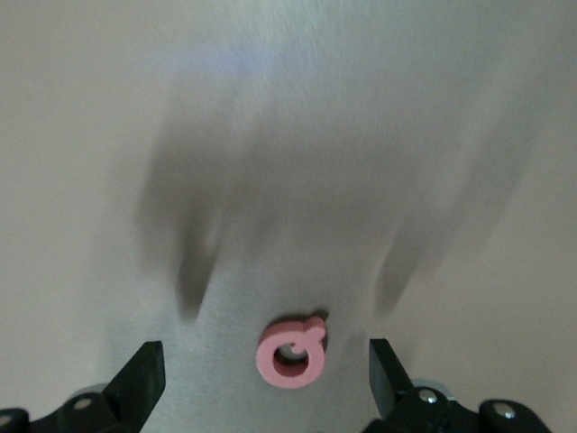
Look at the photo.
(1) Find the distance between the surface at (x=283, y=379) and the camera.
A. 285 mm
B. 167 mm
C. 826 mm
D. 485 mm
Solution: B
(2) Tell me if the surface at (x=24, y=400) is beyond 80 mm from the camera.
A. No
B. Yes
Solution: B
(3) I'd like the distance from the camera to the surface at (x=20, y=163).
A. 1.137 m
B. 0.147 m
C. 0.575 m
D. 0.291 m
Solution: B
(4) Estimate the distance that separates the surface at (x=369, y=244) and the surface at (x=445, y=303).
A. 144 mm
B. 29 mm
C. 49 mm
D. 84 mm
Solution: C
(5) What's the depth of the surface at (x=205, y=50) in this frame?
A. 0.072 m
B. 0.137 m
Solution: B
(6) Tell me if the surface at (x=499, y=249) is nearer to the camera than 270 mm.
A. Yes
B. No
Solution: A
